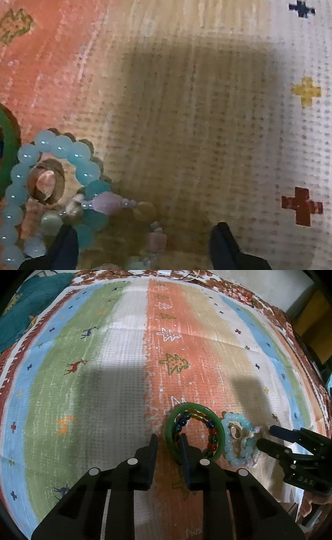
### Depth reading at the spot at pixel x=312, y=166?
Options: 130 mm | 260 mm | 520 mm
130 mm

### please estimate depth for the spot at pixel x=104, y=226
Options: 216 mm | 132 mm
132 mm

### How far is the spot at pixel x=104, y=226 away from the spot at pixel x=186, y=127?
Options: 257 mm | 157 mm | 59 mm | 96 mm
59 mm

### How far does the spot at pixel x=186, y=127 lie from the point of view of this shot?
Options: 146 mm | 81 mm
146 mm

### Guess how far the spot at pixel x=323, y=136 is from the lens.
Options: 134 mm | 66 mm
134 mm

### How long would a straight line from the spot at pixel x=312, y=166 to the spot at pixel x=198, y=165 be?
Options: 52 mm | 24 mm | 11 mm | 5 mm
52 mm

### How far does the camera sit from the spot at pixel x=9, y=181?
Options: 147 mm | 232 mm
147 mm

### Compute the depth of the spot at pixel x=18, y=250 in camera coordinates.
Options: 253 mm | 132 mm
132 mm

